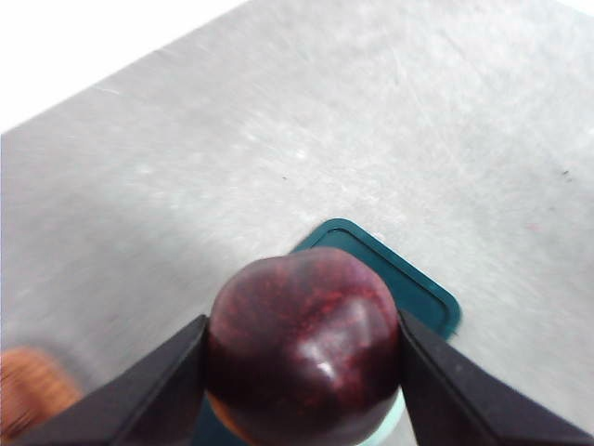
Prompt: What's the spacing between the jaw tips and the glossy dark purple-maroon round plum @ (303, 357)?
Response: The fingertips are 2.6 cm from the glossy dark purple-maroon round plum @ (303, 357).

